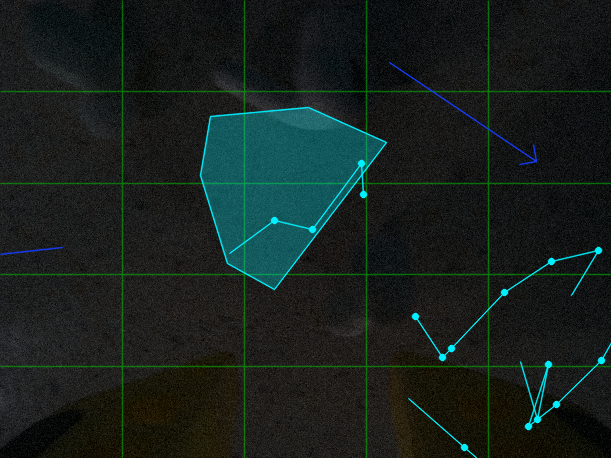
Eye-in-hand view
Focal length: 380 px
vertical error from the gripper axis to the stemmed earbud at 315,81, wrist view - 6.7 centimetres up
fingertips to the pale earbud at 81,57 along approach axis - 1.1 centimetres
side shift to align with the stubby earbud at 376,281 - 1.4 centimetres right
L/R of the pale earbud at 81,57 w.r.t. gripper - left
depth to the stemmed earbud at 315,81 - 6.8 centimetres
